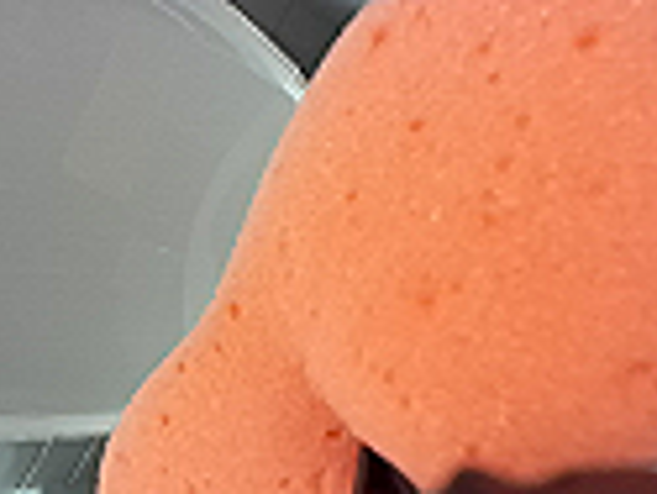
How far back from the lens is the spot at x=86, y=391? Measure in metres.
0.382
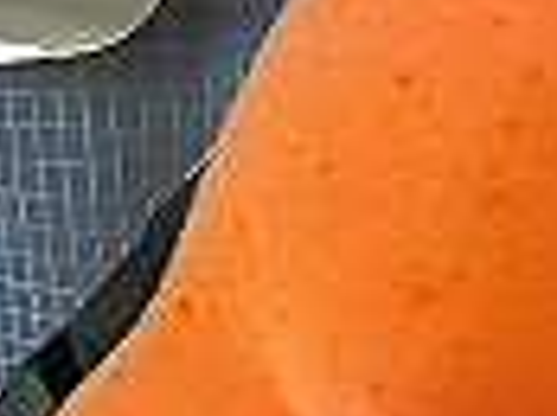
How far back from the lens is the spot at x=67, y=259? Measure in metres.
0.897
